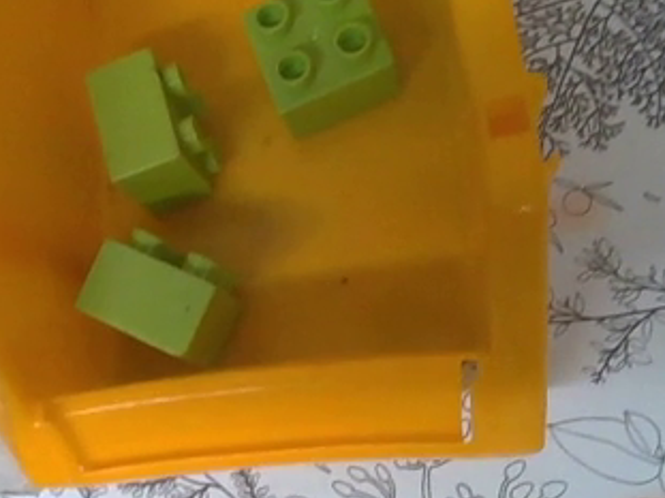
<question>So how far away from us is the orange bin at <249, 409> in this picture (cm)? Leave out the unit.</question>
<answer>17.9</answer>
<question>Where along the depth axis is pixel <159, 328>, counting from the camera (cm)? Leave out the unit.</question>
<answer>19.4</answer>
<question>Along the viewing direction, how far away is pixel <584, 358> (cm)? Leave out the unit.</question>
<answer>21.2</answer>
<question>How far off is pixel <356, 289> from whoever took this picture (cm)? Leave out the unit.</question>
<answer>22.2</answer>
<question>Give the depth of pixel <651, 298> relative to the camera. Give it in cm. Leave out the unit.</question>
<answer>21.3</answer>
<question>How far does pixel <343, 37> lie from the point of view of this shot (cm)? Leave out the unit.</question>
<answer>21.6</answer>
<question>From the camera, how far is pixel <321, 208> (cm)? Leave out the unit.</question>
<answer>22.9</answer>
